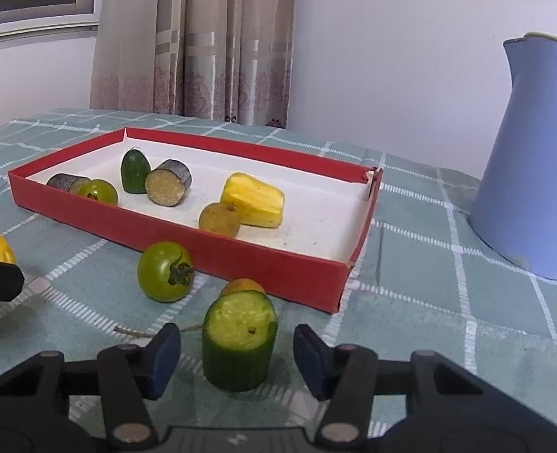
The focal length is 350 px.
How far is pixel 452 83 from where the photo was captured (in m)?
0.965

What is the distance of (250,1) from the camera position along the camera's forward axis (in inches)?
37.88

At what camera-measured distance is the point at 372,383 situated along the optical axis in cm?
7.5

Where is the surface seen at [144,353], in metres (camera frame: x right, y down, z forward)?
(-0.036, 0.035, 0.089)

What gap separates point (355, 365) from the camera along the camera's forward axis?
0.084 meters

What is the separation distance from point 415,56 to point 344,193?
90.8 cm

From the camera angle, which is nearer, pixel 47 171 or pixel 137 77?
pixel 47 171

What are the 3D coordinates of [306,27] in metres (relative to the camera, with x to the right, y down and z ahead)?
(0.120, -0.728, 1.159)

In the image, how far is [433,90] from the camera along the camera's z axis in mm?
1009

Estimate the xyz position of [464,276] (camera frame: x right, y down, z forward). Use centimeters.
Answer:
(15.7, 3.9, 26.5)

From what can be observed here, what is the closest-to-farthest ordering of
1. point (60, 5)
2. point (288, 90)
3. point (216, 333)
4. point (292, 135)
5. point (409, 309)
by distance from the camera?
point (216, 333), point (409, 309), point (292, 135), point (60, 5), point (288, 90)

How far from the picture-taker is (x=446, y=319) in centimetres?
21.5

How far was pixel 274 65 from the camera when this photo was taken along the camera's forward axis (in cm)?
118.5

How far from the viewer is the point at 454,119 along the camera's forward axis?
1.005 meters

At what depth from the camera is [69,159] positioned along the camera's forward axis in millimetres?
338

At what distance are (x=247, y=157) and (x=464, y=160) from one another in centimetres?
92.3

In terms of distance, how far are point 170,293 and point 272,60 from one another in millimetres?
1161

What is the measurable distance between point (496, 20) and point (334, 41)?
581 mm

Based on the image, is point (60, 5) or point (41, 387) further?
point (60, 5)

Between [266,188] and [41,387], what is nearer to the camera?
[41,387]

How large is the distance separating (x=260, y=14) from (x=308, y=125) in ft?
1.496

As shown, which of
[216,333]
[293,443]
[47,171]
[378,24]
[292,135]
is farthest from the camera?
[378,24]

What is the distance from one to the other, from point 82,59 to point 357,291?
3.475 feet
